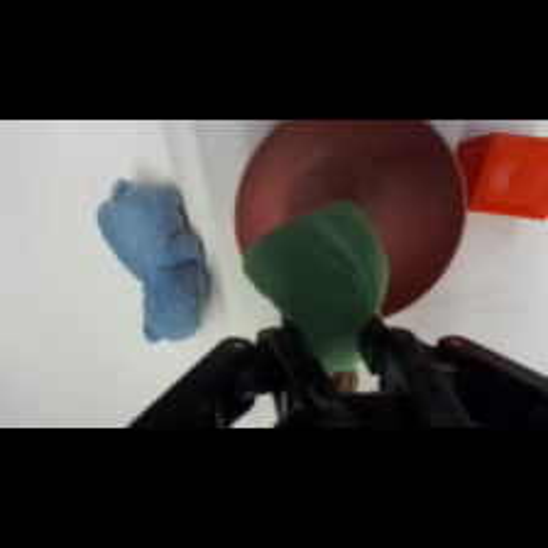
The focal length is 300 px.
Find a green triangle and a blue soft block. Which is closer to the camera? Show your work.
Green triangle: at (321, 280), depth ≈ 14.1 cm
Blue soft block: at (157, 253), depth ≈ 27.3 cm
Depths: 14.1 < 27.3
Closer: green triangle
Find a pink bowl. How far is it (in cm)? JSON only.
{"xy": [380, 184], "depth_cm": 27.1}
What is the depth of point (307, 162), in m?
0.272
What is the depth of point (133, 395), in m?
0.385
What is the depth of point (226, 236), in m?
0.309
